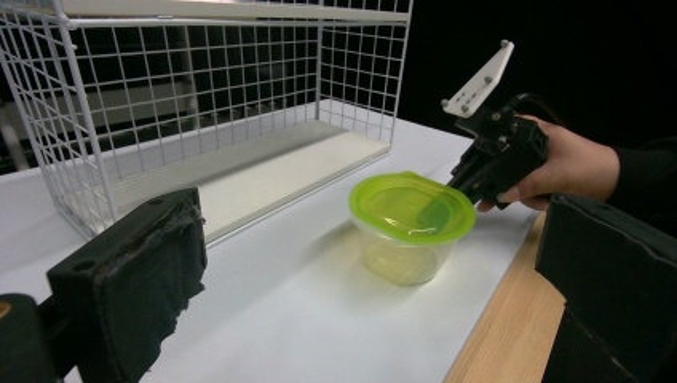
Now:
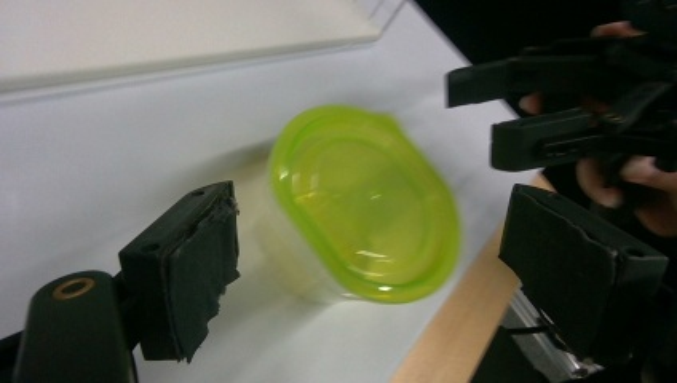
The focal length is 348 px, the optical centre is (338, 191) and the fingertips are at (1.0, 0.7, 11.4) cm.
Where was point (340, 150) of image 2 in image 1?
[385, 195]
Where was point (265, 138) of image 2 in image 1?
[344, 219]
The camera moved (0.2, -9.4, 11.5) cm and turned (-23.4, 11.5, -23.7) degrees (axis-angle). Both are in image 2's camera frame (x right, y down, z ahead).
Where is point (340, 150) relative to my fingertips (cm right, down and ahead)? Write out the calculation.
Same point in image 1: (385, 195)
Lens distortion: small
Without the rotation = (385, 195) rotated by (23.4, -11.5, 23.7) degrees = (342, 55)
Shift in y = 55 - 150 = -95 px
Pixels from centre = 55 - 191 = -136 px
Depth = (focal length * move down - pixels from centre * move ahead) / shift = (348 * (-9.4) - (-136) * 11.5) / (-95) = (-3271.2 - (-1564)) / (-95) = -1707.2 / (-95) = 18.0 cm
Right of the camera = (x - centre x) * depth / focal length = (340 - 338) * 18.0 / 348 = 0.1 cm
Down from the camera = (y - centre y) * depth / focal length = (150 - 191) * 18.0 / 348 = -2.1 cm
From the fingertips = (right, down, depth) - fingertips = (0.1, -2.1, 18.0) - (1.0, 0.7, 11.4) = (-0.9, -2.8, 6.6) cm
Between the fingers? no
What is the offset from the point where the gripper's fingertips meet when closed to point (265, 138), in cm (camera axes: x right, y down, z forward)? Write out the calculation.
Same point in image 1: (344, 219)
Lens distortion: small
Without the rotation = (344, 219) rotated by (23.4, -11.5, 23.7) degrees = (291, 60)
Shift in y = 60 - 138 = -78 px
Pixels from centre = 60 - 191 = -131 px
Depth = (focal length * move down - pixels from centre * move ahead) / shift = (348 * (-9.4) - (-131) * 11.5) / (-78) = (-3271.2 - (-1506.5)) / (-78) = -1764.7 / (-78) = 22.6 cm
Right of the camera = (x - centre x) * depth / focal length = (265 - 338) * 22.6 / 348 = -4.7 cm
Down from the camera = (y - centre y) * depth / focal length = (138 - 191) * 22.6 / 348 = -3.4 cm
From the fingertips = (right, down, depth) - fingertips = (-4.7, -3.4, 22.6) - (1.0, 0.7, 11.4) = (-5.7, -4.1, 11.2) cm
Between the fingers? no
